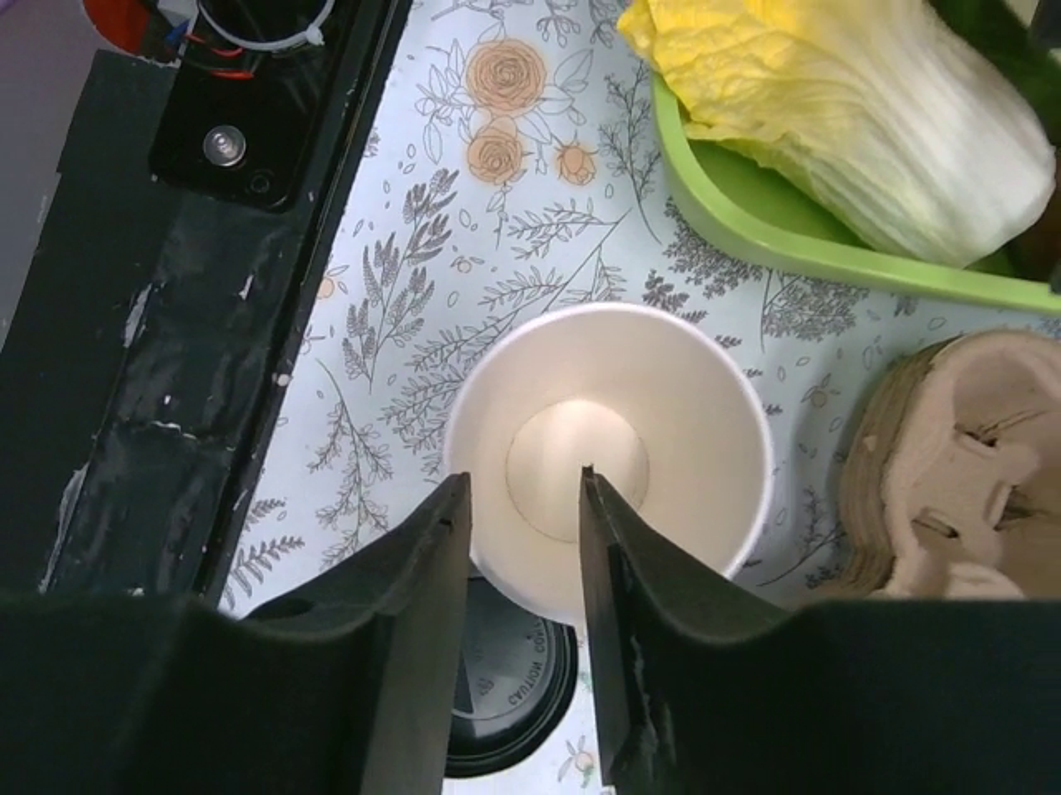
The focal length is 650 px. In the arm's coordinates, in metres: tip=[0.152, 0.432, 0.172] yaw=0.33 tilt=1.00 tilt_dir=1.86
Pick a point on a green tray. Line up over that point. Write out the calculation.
Green tray: pixel (717, 199)
Spot straight below the gripper: (515, 488)
Gap right in the picture ≈ 0.071 m
Gap up in the picture ≈ 0.102 m
Picture right, in the arm's axes = (cos(yaw), sin(yaw)) = (cos(0.33), sin(0.33)) = (0.946, 0.324)
Picture up, in the arm's axes = (-sin(yaw), cos(yaw)) = (-0.324, 0.946)
Move = gap right × picture right + gap up × picture up = 0.071 × (0.946, 0.324) + 0.102 × (-0.324, 0.946) = (0.034, 0.119) m
New position = tip + move = (0.152, 0.432) + (0.034, 0.119) = (0.186, 0.551) m
Length of the move = √(0.034² + 0.119²) = 0.124 m
Already lined up (within 0.02 m)? 0.124 ≥ 0.02, so no
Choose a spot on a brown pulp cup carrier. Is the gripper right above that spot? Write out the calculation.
Brown pulp cup carrier: pixel (952, 471)
Spot straight below the gripper: (515, 488)
Gap right in the picture ≈ 0.189 m
Gap up in the picture ≈ 0.007 m
Picture right, in the arm's axes = (cos(yaw), sin(yaw)) = (cos(0.33), sin(0.33)) = (0.946, 0.324)
Picture up, in the arm's axes = (-sin(yaw), cos(yaw)) = (-0.324, 0.946)
Move = gap right × picture right + gap up × picture up = 0.189 × (0.946, 0.324) + 0.007 × (-0.324, 0.946) = (0.177, 0.068) m
New position = tip + move = (0.152, 0.432) + (0.177, 0.068) = (0.329, 0.500) m
Length of the move = √(0.177² + 0.068²) = 0.190 m
Lined up (within 0.02 m)? 0.190 ≥ 0.02, so no
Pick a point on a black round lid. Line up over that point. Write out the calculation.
Black round lid: pixel (518, 674)
Spot straight below the gripper: (515, 488)
Gap right in the picture ≈ 0.002 m
Gap up in the picture ≈ -0.079 m
Picture right, in the arm's axes = (cos(yaw), sin(yaw)) = (cos(0.33), sin(0.33)) = (0.946, 0.324)
Picture up, in the arm's axes = (-sin(yaw), cos(yaw)) = (-0.324, 0.946)
Move = gap right × picture right + gap up × picture up = 0.002 × (0.946, 0.324) + (-0.079) × (-0.324, 0.946) = (0.027, -0.074) m
New position = tip + move = (0.152, 0.432) + (0.027, -0.074) = (0.179, 0.358) m
Length of the move = √(0.027² + (-0.074)²) = 0.079 m
Already lined up (within 0.02 m)? 0.079 ≥ 0.02, so no
